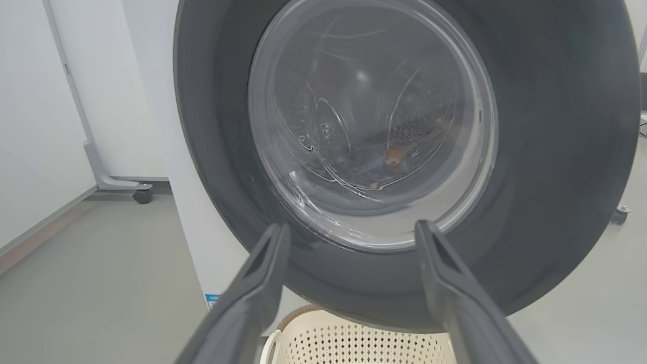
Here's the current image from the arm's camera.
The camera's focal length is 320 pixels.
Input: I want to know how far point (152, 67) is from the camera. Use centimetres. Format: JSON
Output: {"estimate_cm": 36.5}
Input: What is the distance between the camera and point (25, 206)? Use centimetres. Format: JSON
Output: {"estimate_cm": 89.1}
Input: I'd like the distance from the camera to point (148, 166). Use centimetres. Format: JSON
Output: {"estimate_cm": 109.1}
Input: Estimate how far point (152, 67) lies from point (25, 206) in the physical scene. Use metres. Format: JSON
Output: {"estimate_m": 0.831}
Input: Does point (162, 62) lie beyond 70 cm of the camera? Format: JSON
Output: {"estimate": false}
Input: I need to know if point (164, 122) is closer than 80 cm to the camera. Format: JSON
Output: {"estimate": true}
